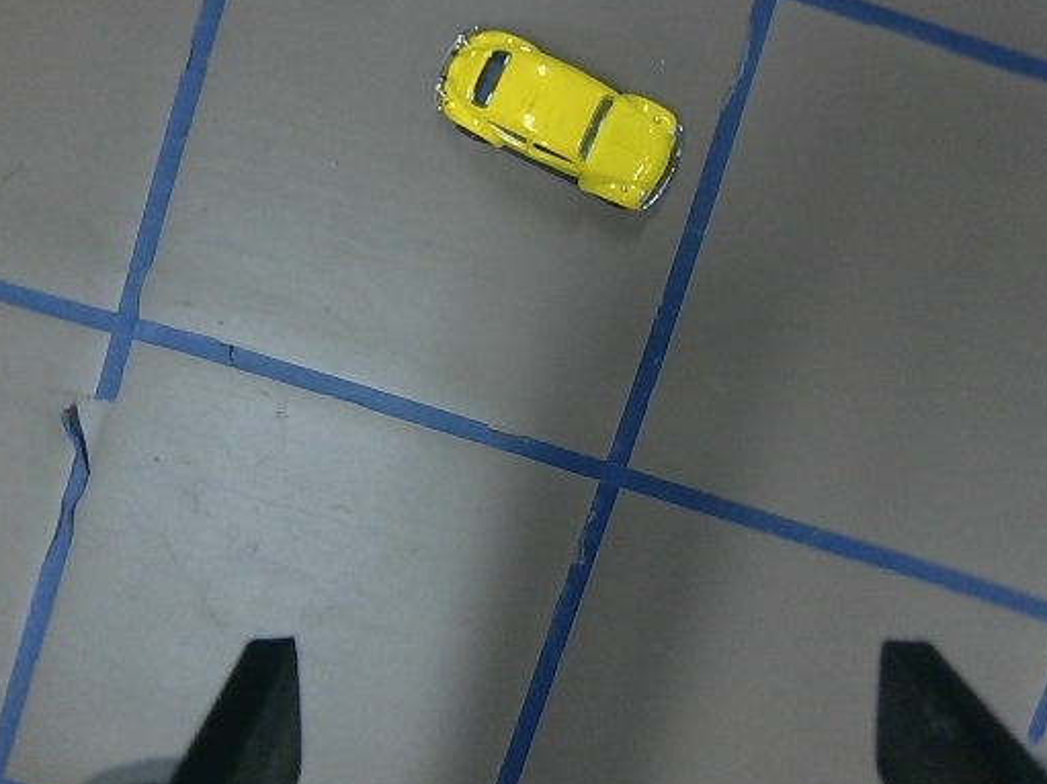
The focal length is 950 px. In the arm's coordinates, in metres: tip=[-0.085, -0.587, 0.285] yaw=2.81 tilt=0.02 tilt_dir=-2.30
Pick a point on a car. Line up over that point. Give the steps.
Car: at (517, 99)
Where the gripper would land: (528, 392)
Offset right in the picture ≈ -0.005 m
Offset up in the picture ≈ 0.134 m
Picture right, in the arm's axes = (cos(yaw), sin(yaw)) = (cos(2.81), sin(2.81)) = (-0.946, 0.326)
Picture up, in the arm's axes = (-sin(yaw), cos(yaw)) = (-0.326, -0.946)
Move = offset right · picture right + offset up · picture up = -0.005 · (-0.946, 0.326) + 0.134 · (-0.326, -0.946) = (-0.039, -0.128) m
New position = tip + move = (-0.085, -0.587) + (-0.039, -0.128) = (-0.124, -0.715) m
Distance to move = √((-0.039)² + (-0.128)²) = 0.134 m
Lined up already (within 0.02 m)? 0.134 ≥ 0.02, so no
